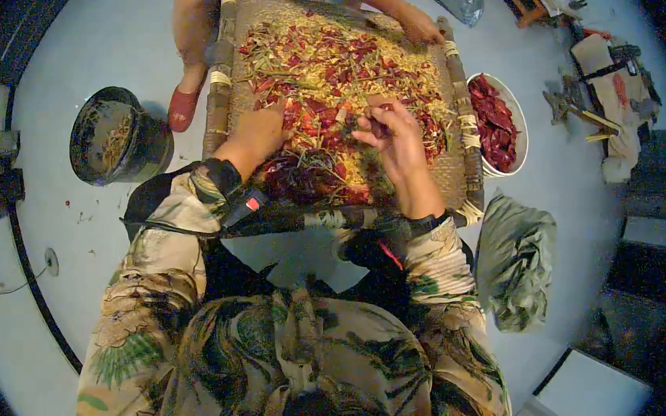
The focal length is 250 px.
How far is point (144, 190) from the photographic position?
0.907ft

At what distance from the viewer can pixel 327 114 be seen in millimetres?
469

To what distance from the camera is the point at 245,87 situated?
42.6cm

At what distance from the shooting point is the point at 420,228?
1.070ft

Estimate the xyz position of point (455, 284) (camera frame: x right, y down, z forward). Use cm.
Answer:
(18.2, 11.3, 31.8)

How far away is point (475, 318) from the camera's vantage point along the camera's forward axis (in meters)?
0.27

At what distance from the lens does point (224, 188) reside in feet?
0.94

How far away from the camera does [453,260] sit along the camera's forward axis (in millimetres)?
320

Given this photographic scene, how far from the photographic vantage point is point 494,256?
2.582 ft

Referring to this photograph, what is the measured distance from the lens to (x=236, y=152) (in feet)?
1.00
